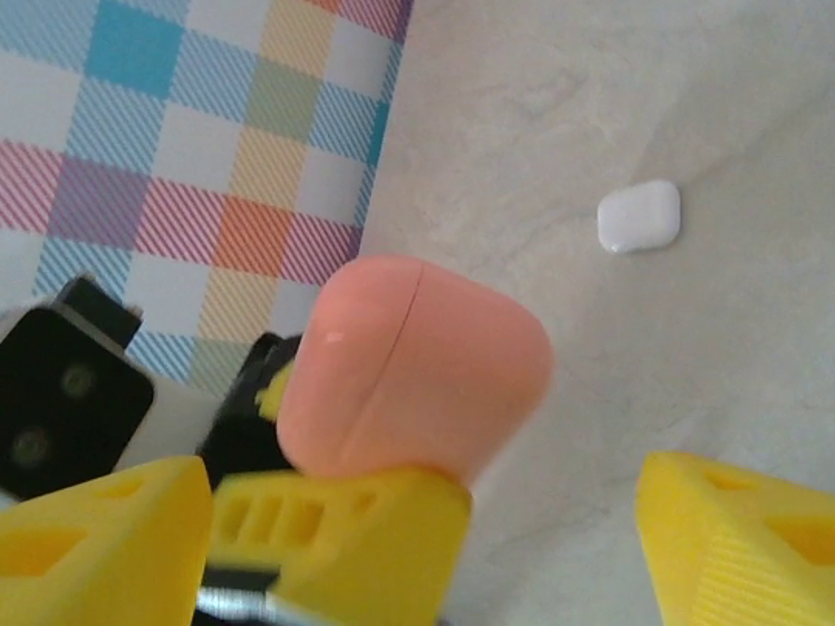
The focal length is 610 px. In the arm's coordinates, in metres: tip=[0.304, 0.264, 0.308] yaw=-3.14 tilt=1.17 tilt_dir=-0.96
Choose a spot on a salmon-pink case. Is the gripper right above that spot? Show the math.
Salmon-pink case: at (413, 373)
Going straight down, the gripper lands: right of the image
Error right in the image ≈ -0.002 m
Error up in the image ≈ 0.018 m
Image right, in the arm's axes = (cos(yaw), sin(yaw)) = (cos(-3.14), sin(-3.14)) = (-1.000, -0.002)
Image up, in the arm's axes = (-sin(yaw), cos(yaw)) = (0.002, -1.000)
Move = error right × image right + error up × image up = -0.002 × (-1.000, -0.002) + 0.018 × (0.002, -1.000) = (0.002, -0.018) m
Target = tip + move = (0.304, 0.264) + (0.002, -0.018) = (0.306, 0.246) m
Distance to move = √(0.002² + (-0.018)²) = 0.018 m
Lined up (within 0.02 m)? 0.018 < 0.02, so yes
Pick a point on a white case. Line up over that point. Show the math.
White case: at (639, 215)
Going straight down, the gripper lands: right of the image
Error right in the image ≈ -0.126 m
Error up in the image ≈ 0.178 m
Image right, in the arm's axes = (cos(yaw), sin(yaw)) = (cos(-3.14), sin(-3.14)) = (-1.000, -0.002)
Image up, in the arm's axes = (-sin(yaw), cos(yaw)) = (0.002, -1.000)
Move = error right × image right + error up × image up = -0.126 × (-1.000, -0.002) + 0.178 × (0.002, -1.000) = (0.126, -0.178) m
Target = tip + move = (0.304, 0.264) + (0.126, -0.178) = (0.430, 0.086) m
Distance to move = √(0.126² + (-0.178)²) = 0.218 m
Already lined up (within 0.02 m)? 0.218 ≥ 0.02, so no
